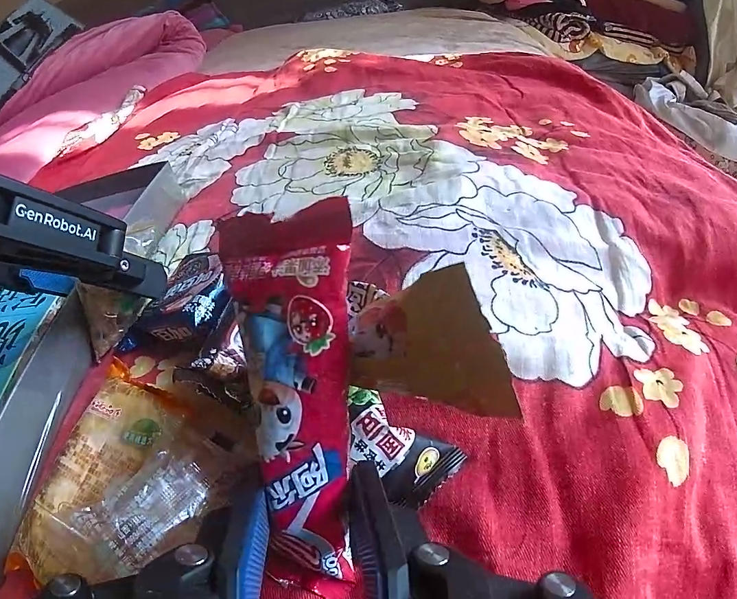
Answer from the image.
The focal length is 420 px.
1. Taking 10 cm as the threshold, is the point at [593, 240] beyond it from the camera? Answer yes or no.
yes
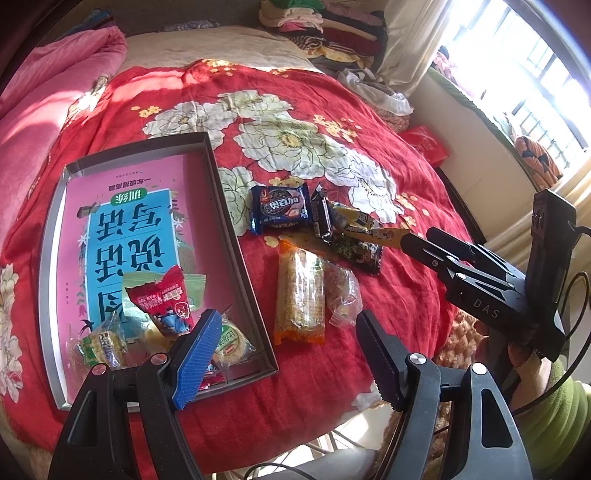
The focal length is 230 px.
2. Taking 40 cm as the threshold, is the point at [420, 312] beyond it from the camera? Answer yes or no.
no
